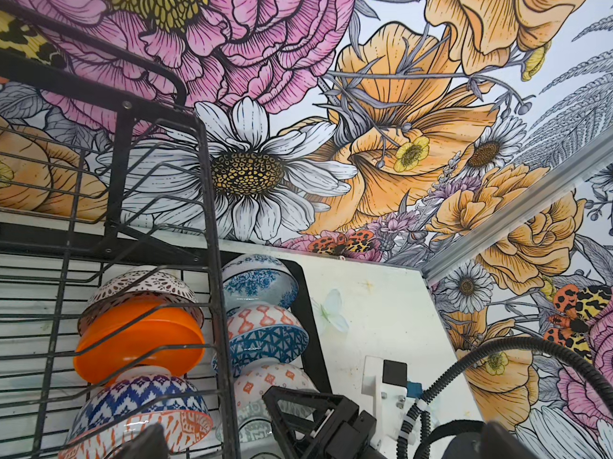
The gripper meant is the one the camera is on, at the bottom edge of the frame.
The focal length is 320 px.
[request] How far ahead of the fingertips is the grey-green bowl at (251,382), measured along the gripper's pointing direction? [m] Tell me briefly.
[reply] 0.197 m more.
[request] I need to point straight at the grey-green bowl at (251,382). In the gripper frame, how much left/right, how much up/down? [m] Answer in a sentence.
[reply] The gripper should go 0.077 m left and 0.179 m down.
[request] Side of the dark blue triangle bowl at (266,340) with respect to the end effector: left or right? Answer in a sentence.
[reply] The answer is left.
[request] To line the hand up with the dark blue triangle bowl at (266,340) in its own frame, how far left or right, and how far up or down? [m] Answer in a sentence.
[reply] Shift 0.064 m left and 0.150 m down.
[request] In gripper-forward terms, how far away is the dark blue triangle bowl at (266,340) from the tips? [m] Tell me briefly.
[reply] Roughly 0.228 m ahead of the tips.
